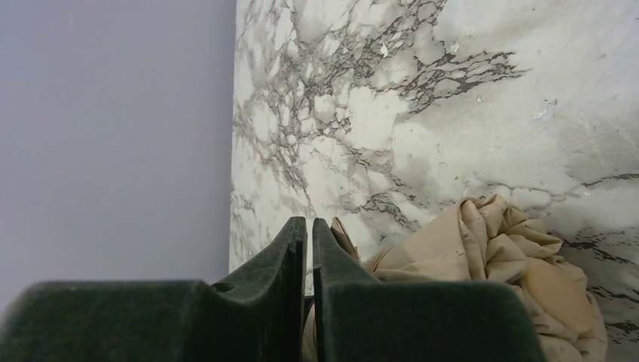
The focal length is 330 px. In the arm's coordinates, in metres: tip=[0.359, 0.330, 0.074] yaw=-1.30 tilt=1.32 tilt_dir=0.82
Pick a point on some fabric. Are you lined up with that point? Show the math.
Fabric: pixel (478, 244)
Where the gripper would land if lowered straight down: (413, 222)
Gap right in the image ≈ 0.061 m
Gap up in the image ≈ -0.007 m
Image right, in the arm's axes = (cos(yaw), sin(yaw)) = (cos(-1.30), sin(-1.30)) = (0.267, -0.964)
Image up, in the arm's axes = (-sin(yaw), cos(yaw)) = (0.964, 0.267)
Move = gap right × image right + gap up × image up = 0.061 × (0.267, -0.964) + (-0.007) × (0.964, 0.267) = (0.010, -0.061) m
Goal = tip + move = (0.359, 0.330) + (0.010, -0.061) = (0.369, 0.269) m
Length of the move = √(0.010² + (-0.061)²) = 0.062 m
Lined up (within 0.02 m)? 0.062 ≥ 0.02, so no
